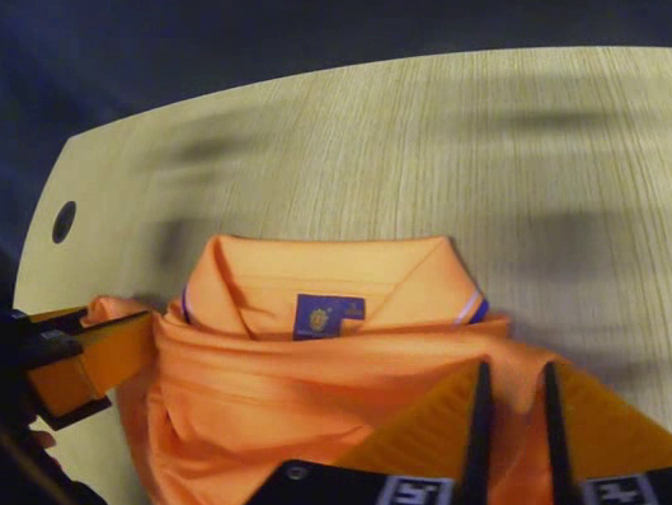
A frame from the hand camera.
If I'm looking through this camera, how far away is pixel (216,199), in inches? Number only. 11.4
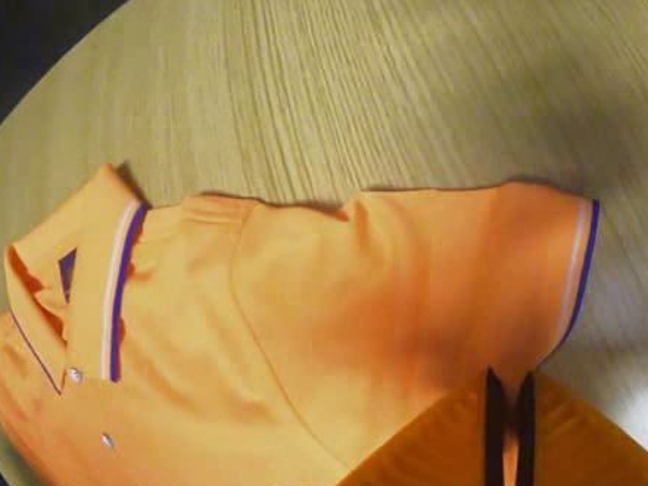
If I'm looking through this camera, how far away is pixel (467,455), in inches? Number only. 3.9
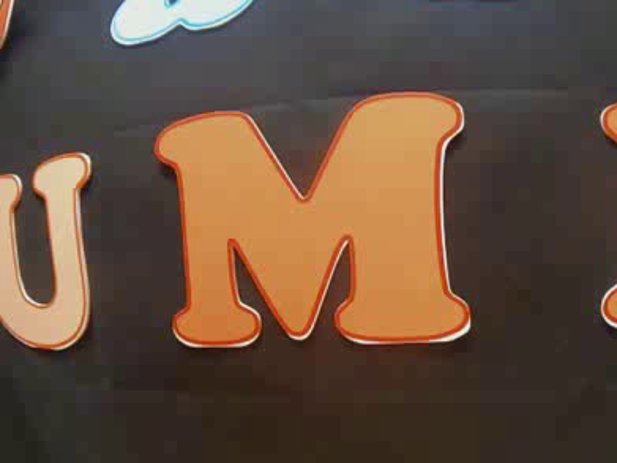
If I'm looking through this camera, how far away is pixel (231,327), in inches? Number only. 23.3
